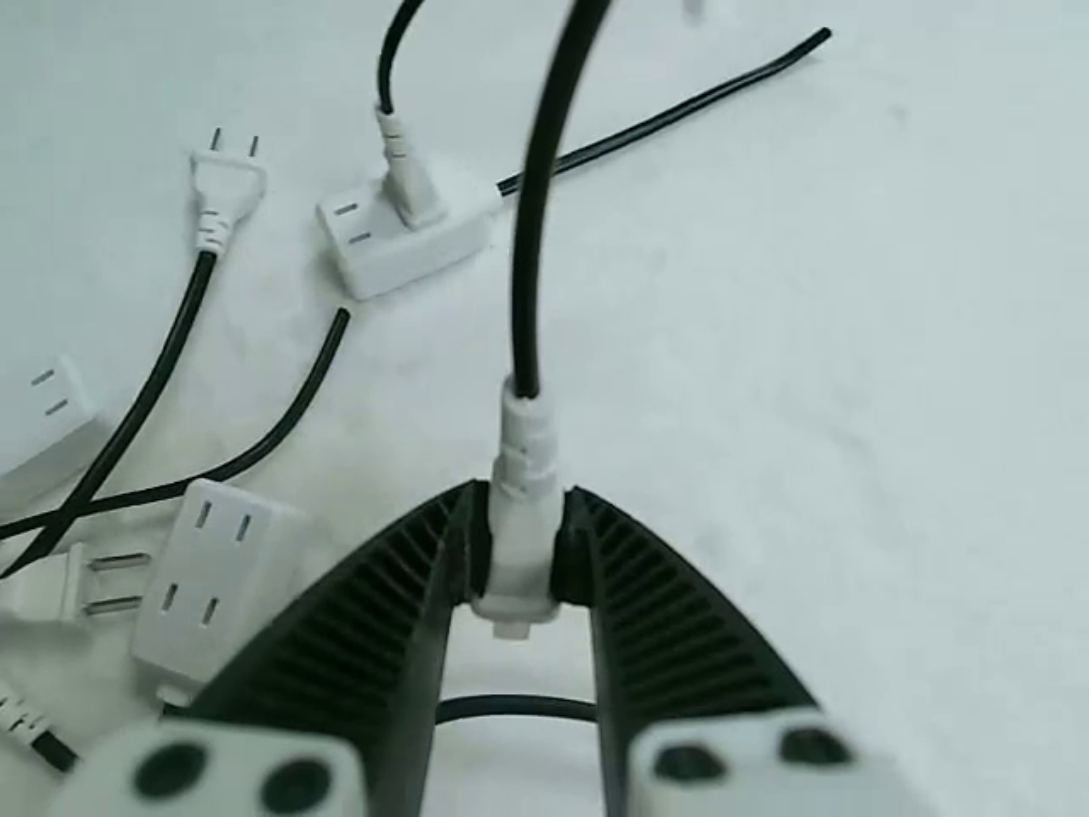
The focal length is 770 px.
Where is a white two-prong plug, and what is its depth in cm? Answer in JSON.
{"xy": [417, 220], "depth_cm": 22.6}
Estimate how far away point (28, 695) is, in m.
0.213
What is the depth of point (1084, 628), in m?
0.194
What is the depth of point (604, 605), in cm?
10.4
